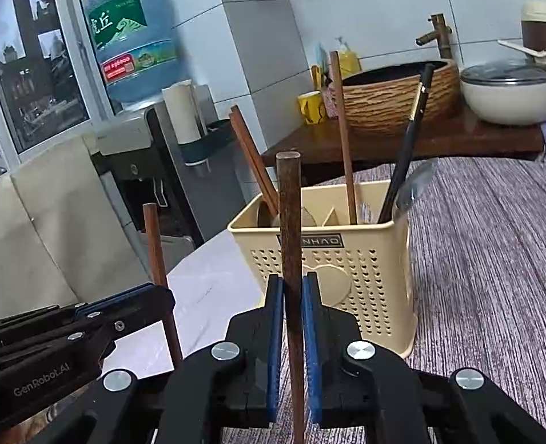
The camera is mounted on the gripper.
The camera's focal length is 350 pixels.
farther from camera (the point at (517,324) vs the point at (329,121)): the point at (329,121)
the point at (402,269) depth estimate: 25.3 centimetres
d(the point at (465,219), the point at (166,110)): 81.4 centimetres
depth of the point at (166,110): 92.9 centimetres
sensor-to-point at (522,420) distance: 5.2 centimetres
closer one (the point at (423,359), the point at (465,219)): the point at (423,359)
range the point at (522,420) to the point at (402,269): 20.6 centimetres
